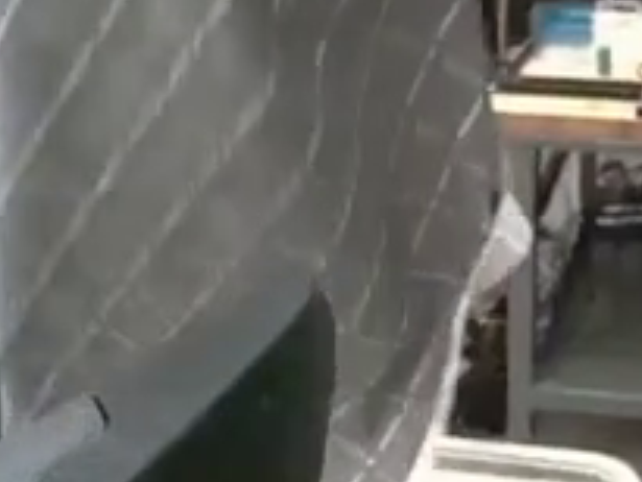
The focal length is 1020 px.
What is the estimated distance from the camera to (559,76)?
1947mm

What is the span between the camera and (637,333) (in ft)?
7.195

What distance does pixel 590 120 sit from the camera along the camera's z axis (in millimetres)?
1751

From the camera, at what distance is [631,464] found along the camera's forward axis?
2.034m

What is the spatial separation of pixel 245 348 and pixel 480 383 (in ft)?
7.058

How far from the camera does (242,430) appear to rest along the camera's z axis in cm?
8.2

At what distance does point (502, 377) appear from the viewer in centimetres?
215.0

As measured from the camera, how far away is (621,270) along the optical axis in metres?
2.469

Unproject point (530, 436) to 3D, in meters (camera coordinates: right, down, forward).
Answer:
(0.434, 0.402, 2.088)

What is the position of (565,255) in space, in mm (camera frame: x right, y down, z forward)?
(614, 38, 2503)

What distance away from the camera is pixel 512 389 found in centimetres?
206.1

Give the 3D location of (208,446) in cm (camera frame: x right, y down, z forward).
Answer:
(-0.7, 1.4, 7.6)

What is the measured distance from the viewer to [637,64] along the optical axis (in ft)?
6.424
